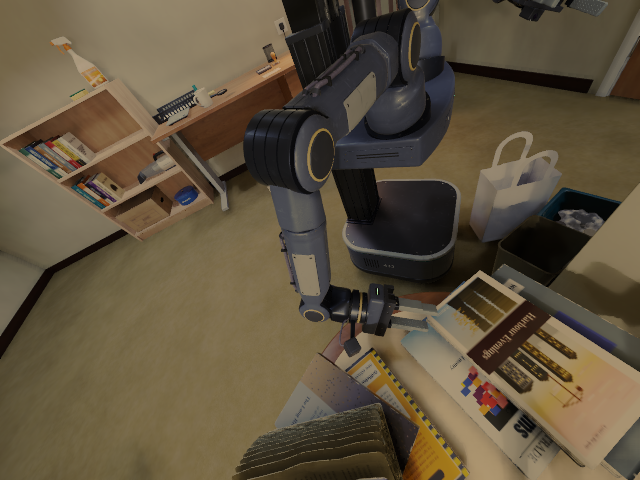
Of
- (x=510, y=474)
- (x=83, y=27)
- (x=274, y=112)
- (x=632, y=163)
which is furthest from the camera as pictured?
(x=83, y=27)

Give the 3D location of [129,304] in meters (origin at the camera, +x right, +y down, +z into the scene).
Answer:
(-1.408, 0.477, 1.684)

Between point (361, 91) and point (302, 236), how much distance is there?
8.61 inches

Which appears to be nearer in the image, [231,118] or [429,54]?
[429,54]

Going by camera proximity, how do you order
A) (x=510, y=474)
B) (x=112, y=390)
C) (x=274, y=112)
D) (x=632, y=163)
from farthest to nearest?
(x=112, y=390), (x=632, y=163), (x=510, y=474), (x=274, y=112)

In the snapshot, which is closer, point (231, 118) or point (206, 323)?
point (206, 323)

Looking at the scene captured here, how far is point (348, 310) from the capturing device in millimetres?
446

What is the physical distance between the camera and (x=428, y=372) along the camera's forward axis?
1.498 ft

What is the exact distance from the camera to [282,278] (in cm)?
135.9

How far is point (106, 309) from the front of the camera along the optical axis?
173.8cm

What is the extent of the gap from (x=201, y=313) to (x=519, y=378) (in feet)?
4.887

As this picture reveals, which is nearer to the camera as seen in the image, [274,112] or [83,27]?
[274,112]

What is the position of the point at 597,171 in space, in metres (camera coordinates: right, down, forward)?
(1.367, -0.337, 1.122)

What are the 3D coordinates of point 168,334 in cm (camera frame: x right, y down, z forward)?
(-91.9, 57.3, 138.1)

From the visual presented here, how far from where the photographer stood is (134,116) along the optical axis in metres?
1.611

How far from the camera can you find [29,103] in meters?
1.611

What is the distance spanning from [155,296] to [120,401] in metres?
0.639

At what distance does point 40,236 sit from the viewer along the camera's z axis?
2.167m

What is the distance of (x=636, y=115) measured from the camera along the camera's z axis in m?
1.248

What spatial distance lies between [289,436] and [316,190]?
0.374 meters

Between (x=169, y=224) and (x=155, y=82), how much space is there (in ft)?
3.872

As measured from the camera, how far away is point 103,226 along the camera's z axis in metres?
2.305

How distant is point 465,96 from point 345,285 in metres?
1.960
